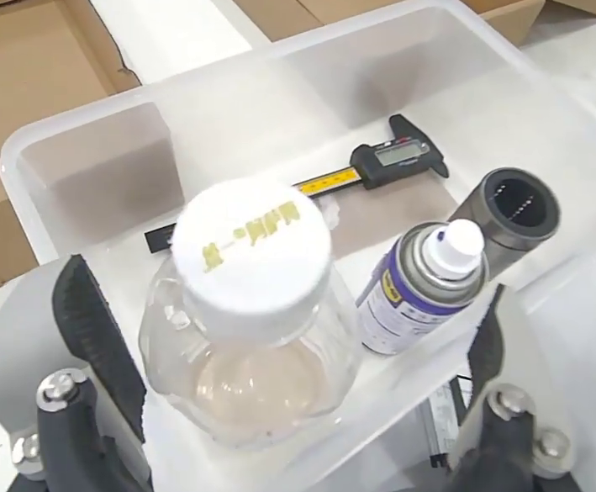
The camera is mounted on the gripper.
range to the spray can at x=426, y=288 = 17.1cm
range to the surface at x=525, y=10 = 35.9cm
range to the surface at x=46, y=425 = 7.6cm
